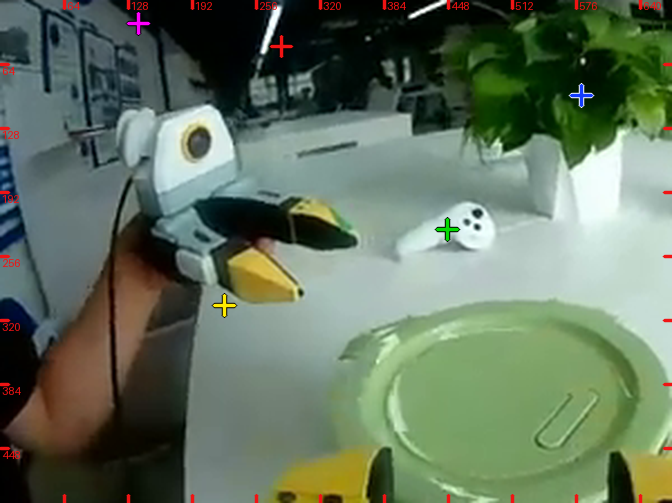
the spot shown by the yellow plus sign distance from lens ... 58.8 centimetres.
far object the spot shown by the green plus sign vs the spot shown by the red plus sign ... The spot shown by the red plus sign.
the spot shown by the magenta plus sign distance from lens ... 511.0 centimetres.
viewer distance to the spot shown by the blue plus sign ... 49.6 centimetres.
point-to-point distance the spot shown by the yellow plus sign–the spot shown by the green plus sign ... 29.7 centimetres.
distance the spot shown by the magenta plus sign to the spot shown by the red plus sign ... 202.2 centimetres.
